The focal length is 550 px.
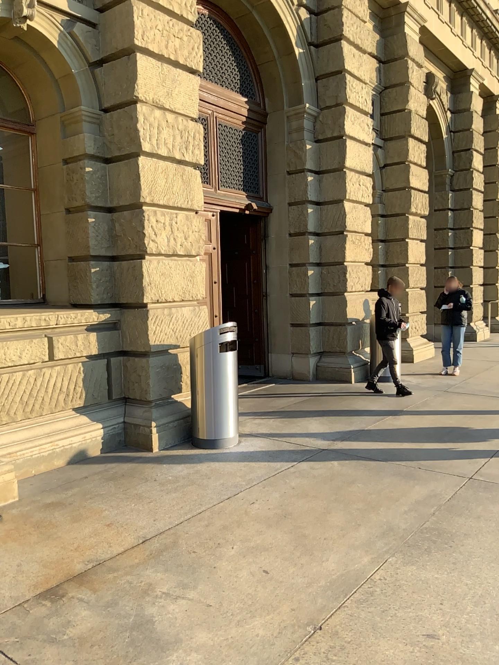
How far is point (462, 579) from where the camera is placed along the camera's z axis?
119 inches

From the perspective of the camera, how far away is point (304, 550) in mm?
3379

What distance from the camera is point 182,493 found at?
14.3ft

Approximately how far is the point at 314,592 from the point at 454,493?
5.74ft

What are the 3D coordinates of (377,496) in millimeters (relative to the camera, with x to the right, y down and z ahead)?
(976, 1300, 4195)

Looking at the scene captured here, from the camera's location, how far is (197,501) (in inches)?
165

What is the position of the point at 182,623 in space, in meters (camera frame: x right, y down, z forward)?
(-0.32, 1.45, 2.69)

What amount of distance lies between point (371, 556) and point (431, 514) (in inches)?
30.4

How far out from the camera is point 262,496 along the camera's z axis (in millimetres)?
4266

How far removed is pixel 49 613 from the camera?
9.22 feet

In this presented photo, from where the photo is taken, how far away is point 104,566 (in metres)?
3.24

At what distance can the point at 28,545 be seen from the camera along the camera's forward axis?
11.6 ft

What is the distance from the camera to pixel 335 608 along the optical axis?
9.15 ft

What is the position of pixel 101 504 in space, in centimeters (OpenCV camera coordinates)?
(-111, 135, 417)
